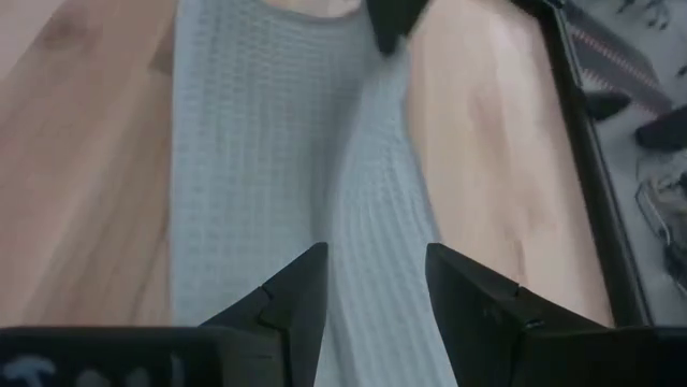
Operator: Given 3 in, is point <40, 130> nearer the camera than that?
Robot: No
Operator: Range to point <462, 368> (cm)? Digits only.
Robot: 8.1
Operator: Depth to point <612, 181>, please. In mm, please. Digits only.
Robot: 320
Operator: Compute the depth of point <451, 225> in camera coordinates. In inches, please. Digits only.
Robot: 9.0
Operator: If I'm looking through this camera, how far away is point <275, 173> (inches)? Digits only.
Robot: 7.2
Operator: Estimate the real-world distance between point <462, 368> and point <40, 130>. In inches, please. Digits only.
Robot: 7.0
